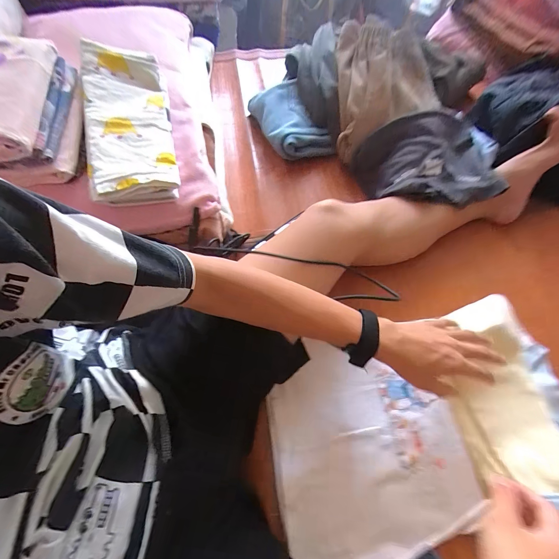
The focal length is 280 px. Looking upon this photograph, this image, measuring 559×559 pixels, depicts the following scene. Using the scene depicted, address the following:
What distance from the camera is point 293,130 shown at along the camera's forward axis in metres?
0.651

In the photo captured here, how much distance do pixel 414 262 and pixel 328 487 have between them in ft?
1.468

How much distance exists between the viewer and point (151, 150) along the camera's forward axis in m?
0.458

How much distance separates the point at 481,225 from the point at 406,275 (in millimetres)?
192

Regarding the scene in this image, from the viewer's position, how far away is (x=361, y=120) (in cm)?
64.8

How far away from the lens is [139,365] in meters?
0.363

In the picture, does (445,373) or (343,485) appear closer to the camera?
(445,373)

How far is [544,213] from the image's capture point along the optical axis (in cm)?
65.2

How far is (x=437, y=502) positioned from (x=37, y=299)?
0.535 meters

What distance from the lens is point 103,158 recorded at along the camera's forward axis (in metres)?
0.438

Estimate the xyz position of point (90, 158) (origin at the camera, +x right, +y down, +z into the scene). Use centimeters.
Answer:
(-29.9, -19.1, 44.3)

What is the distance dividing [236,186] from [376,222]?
0.350m

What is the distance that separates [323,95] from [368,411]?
75.2 centimetres

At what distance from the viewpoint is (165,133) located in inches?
19.39

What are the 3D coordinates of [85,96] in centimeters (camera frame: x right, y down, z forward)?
(-33.1, -31.1, 47.6)

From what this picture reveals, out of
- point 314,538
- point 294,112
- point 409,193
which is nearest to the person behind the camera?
point 314,538

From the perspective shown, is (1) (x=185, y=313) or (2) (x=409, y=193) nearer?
(1) (x=185, y=313)

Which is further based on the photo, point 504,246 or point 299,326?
point 504,246

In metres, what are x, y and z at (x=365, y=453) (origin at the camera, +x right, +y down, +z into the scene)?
(0.130, 0.262, 0.420)

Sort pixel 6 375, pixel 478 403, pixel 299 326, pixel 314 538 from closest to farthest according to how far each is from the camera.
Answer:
pixel 6 375, pixel 299 326, pixel 314 538, pixel 478 403

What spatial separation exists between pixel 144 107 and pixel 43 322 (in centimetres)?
42.6

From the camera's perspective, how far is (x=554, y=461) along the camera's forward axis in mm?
399

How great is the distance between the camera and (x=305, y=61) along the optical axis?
2.347 ft
